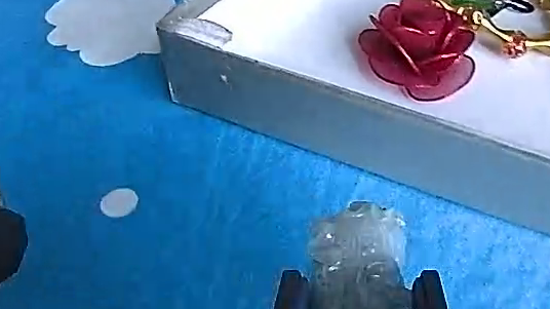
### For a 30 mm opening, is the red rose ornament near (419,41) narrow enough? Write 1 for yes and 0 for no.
0

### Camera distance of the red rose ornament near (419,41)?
I'd say 0.219 m.

